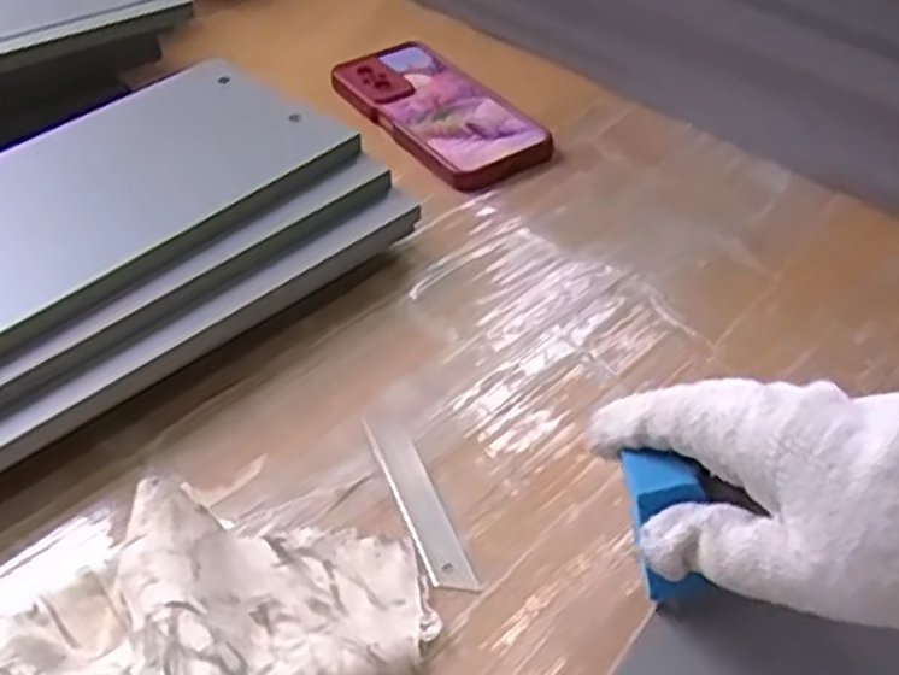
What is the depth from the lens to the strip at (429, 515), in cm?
42.9
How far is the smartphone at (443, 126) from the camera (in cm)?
66.0
